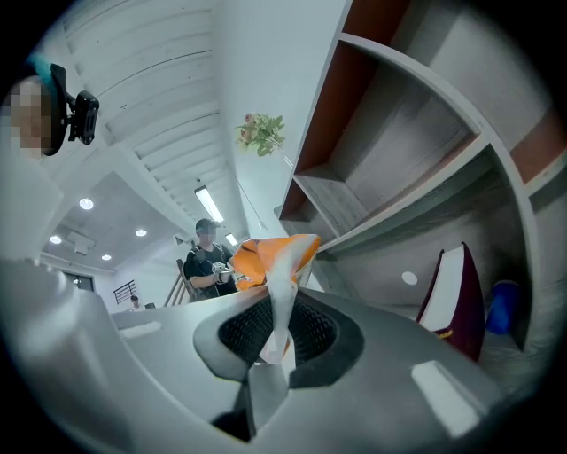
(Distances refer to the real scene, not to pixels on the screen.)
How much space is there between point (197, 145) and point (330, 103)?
1.984 meters

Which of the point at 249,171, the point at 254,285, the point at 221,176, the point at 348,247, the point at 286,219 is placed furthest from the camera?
the point at 221,176

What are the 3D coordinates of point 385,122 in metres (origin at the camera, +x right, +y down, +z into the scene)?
(0.212, -0.209, 0.196)

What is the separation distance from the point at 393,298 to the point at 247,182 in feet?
5.001

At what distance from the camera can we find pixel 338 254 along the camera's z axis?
55.0 centimetres

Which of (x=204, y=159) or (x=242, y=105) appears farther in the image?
(x=204, y=159)

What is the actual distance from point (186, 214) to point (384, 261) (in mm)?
3062

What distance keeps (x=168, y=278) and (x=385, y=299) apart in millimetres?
4520

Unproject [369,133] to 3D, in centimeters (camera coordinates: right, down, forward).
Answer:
(19.6, -20.6, 23.9)

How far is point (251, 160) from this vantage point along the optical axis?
1.020 metres

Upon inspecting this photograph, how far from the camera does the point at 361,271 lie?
0.465 m

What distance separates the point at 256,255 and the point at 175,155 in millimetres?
2122

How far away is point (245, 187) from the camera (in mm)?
1630

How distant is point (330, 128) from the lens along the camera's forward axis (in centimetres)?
25.8

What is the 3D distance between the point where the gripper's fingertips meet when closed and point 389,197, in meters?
0.333

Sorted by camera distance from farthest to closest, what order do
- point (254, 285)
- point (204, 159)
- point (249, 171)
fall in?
point (204, 159)
point (249, 171)
point (254, 285)

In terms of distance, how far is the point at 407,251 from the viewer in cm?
27.2

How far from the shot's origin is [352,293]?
546 millimetres

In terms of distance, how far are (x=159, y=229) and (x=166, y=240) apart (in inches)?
21.77

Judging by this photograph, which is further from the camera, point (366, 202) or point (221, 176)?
point (221, 176)

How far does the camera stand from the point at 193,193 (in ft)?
6.969

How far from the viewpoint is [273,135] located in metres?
0.429

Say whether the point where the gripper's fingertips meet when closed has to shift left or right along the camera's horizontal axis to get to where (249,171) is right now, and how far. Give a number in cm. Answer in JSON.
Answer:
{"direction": "left", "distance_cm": 31.5}

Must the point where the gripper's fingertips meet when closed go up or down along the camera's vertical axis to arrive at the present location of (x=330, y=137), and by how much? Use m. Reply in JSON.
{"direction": "up", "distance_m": 0.267}

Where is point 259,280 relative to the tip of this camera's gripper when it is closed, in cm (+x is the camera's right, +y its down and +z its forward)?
(-1.9, 0.6, 2.5)

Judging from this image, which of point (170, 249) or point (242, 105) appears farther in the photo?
point (170, 249)

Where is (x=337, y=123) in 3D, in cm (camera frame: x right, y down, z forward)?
(12.3, -23.0, 25.3)
